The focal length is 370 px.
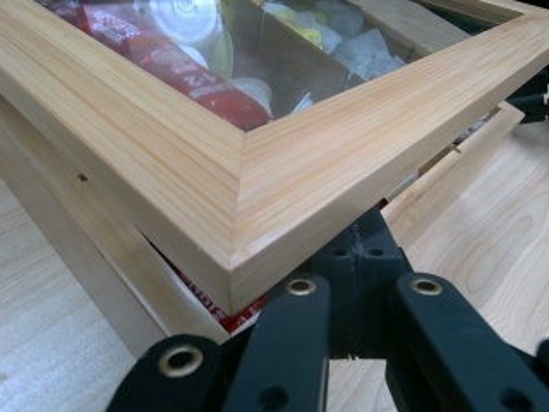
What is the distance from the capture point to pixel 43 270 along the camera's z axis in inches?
6.92

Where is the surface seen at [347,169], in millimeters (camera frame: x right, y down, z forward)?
(15, -7, 73)

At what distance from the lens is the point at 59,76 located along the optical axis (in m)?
0.08

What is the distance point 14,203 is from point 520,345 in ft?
0.91

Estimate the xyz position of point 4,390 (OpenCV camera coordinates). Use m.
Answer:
(-0.099, 0.068, 0.144)

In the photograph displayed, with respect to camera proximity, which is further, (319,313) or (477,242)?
(477,242)

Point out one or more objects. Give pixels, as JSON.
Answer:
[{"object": "red packet", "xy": [237, 320]}]

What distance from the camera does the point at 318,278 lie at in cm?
7.5

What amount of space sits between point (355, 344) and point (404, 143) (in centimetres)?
4.6

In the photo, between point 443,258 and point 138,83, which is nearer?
point 138,83

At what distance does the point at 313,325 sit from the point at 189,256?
0.02 m

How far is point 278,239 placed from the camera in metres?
0.06

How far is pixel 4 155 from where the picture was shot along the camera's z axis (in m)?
0.15

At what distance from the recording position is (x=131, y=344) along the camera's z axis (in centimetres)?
15.1

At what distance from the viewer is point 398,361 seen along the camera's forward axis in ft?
0.24

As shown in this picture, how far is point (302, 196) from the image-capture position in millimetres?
67

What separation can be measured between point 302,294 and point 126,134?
0.04m

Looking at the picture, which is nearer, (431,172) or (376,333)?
(376,333)
